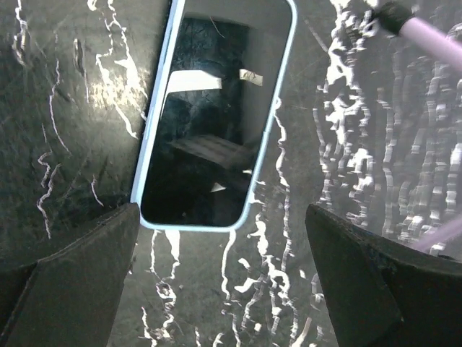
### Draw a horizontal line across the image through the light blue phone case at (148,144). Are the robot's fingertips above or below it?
Below

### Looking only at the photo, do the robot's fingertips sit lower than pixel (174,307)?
No

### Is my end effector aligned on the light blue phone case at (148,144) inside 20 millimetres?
No

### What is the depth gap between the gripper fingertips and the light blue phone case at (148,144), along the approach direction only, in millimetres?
29 millimetres

